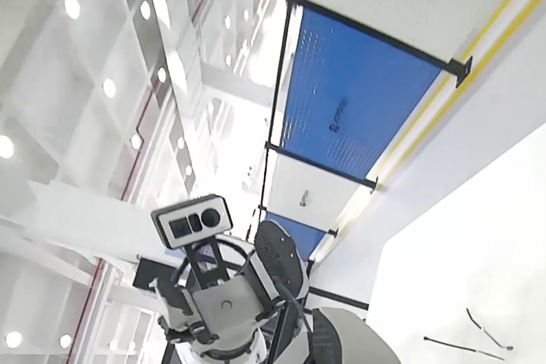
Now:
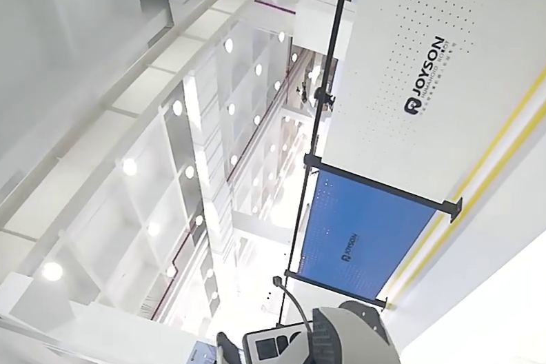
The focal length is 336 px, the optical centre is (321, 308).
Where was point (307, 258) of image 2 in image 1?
[290, 128]
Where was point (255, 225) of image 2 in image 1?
[229, 82]
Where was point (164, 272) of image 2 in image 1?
[128, 142]
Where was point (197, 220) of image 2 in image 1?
[160, 74]
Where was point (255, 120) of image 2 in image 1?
out of view
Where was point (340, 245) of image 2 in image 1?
[329, 112]
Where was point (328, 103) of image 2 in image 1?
out of view
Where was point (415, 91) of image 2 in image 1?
out of view
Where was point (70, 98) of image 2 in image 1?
out of view
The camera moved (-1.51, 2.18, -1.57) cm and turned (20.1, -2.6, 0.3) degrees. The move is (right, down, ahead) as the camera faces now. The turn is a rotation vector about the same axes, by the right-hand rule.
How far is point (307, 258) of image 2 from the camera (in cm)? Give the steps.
In image 1: (290, 128)
Lens distortion: small
Corrected for the turn = (290, 128) rotated by (-20.1, 2.6, -0.3) degrees = (307, 261)
Disparity in y = 261 - 258 = 3 px, too small to triangulate
Estimated depth ≈ 254.1 cm
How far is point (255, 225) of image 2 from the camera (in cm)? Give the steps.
In image 1: (229, 82)
Lens distortion: too large to triangulate
Estimated depth ≈ 662.1 cm
